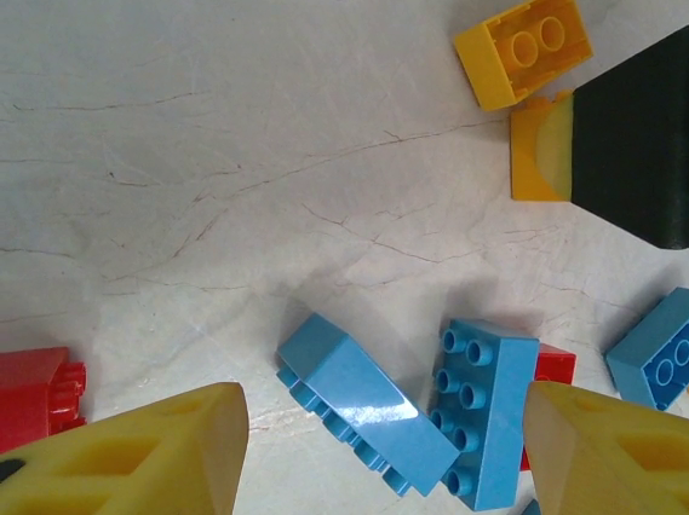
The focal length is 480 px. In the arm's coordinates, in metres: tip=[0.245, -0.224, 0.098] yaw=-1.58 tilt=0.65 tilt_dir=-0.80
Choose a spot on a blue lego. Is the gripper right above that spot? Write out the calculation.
Blue lego: at (332, 377)
Where the gripper would land: (271, 328)
Error right in the image ≈ 0.010 m
Error up in the image ≈ -0.010 m
Image right, in the arm's axes = (cos(yaw), sin(yaw)) = (cos(-1.58), sin(-1.58)) = (-0.009, -1.000)
Image up, in the arm's axes = (-sin(yaw), cos(yaw)) = (1.000, -0.009)
Move = error right × image right + error up × image up = 0.010 × (-0.009, -1.000) + (-0.010) × (1.000, -0.009) = (-0.010, -0.010) m
Target = tip + move = (0.245, -0.224) + (-0.010, -0.010) = (0.235, -0.234) m
Length of the move = √((-0.010)² + (-0.010)²) = 0.014 m
Lined up (within 0.02 m)? 0.014 < 0.02, so yes
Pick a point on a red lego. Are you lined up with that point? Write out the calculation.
Red lego: at (41, 385)
Where the gripper would land: (271, 328)
Error right in the image ≈ -0.062 m
Error up in the image ≈ -0.001 m
Image right, in the arm's axes = (cos(yaw), sin(yaw)) = (cos(-1.58), sin(-1.58)) = (-0.009, -1.000)
Image up, in the arm's axes = (-sin(yaw), cos(yaw)) = (1.000, -0.009)
Move = error right × image right + error up × image up = -0.062 × (-0.009, -1.000) + (-0.001) × (1.000, -0.009) = (0.000, 0.062) m
Target = tip + move = (0.245, -0.224) + (0.000, 0.062) = (0.245, -0.162) m
Length of the move = √(0.000² + 0.062²) = 0.062 m
Lined up (within 0.02 m)? 0.062 ≥ 0.02, so no
